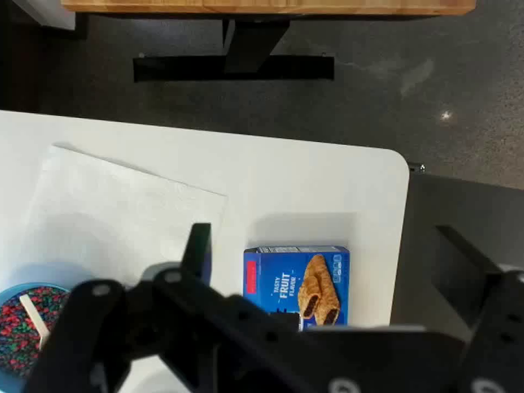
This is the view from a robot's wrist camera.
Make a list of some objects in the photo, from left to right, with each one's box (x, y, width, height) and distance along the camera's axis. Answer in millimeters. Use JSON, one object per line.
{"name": "white spoon", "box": [19, 294, 31, 56], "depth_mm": 582}
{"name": "white paper napkin", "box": [21, 146, 204, 139], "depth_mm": 618}
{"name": "blue snack box", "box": [243, 246, 107, 84], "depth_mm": 617}

